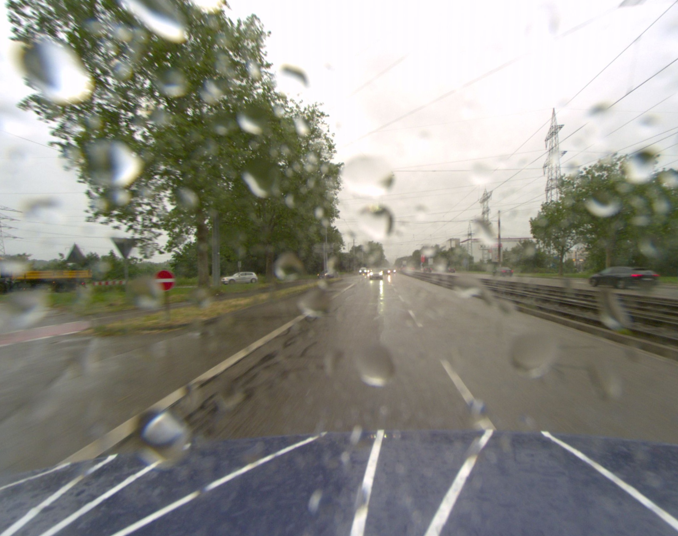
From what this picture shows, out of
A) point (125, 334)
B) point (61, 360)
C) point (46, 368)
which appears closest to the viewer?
point (46, 368)

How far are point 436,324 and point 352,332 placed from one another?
245cm

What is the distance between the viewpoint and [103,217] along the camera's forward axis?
16609mm

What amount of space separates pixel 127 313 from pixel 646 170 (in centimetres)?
4740

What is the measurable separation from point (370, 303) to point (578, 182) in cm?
3537

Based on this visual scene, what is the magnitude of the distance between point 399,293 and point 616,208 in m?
25.1

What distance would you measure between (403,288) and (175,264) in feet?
159

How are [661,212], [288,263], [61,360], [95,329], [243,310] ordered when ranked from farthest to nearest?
[288,263] → [661,212] → [243,310] → [95,329] → [61,360]

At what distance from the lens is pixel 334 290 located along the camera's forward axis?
77.6 feet

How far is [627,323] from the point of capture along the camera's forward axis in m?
7.96

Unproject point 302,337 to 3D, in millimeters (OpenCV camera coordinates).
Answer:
(-793, 1672, 7904)

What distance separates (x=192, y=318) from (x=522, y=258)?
262ft

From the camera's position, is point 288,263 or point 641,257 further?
point 288,263

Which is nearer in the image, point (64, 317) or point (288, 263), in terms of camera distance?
point (64, 317)

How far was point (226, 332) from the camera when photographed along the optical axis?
31.4 ft

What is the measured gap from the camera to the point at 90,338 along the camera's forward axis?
29.8 ft

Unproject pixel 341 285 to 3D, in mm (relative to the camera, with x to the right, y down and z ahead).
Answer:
(540, 1575, 28745)

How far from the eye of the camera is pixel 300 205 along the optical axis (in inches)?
1195

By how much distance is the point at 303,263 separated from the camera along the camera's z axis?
210 ft

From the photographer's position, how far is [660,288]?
15563mm

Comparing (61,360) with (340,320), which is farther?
(340,320)

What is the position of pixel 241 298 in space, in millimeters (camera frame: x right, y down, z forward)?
(-5074, 1653, 18418)

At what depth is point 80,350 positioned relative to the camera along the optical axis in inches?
311
